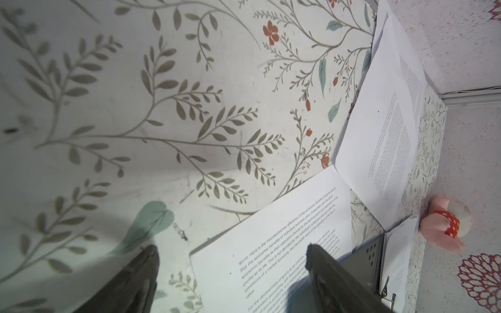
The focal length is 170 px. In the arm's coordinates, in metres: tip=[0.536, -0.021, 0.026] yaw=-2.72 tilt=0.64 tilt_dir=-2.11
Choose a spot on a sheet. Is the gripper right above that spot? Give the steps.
Sheet: pixel (249, 265)
Spot straight below the gripper: (212, 231)
Error right in the image ~ 0.032 m
Error up in the image ~ -0.036 m
Image right, in the arm's axes = (cos(yaw), sin(yaw)) = (cos(-2.72), sin(-2.72)) = (-0.912, -0.409)
Image up, in the arm's axes = (-sin(yaw), cos(yaw)) = (0.409, -0.912)
Move = error right * image right + error up * image up = 0.032 * (-0.912, -0.409) + (-0.036) * (0.409, -0.912) = (-0.044, 0.020) m
Target = tip + move = (0.536, -0.021) + (-0.044, 0.020) = (0.492, -0.001) m
Length of the move = sqrt((-0.044)**2 + 0.020**2) = 0.048 m
Lined up (within 0.02 m)? 0.048 >= 0.02, so no
